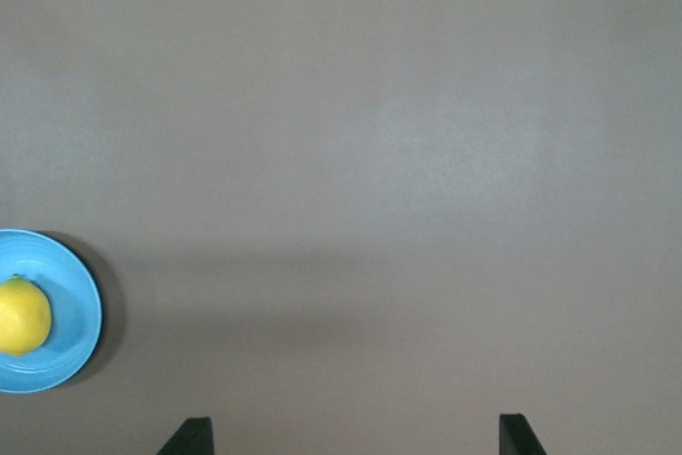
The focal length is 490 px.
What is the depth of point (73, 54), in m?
0.570
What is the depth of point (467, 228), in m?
0.602
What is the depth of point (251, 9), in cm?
57.2
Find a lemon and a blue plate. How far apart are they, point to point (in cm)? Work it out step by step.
Lemon: at (16, 306), depth ≈ 53.7 cm
Blue plate: at (28, 254), depth ≈ 57.8 cm
Gap across the image ≈ 6.0 cm
Depth gap = 57.8 - 53.7 = 4.1 cm
Distance = sqrt(gap across the image^2 + depth gap^2) = sqrt(6.0^2 + 4.1^2) = 7.3 cm
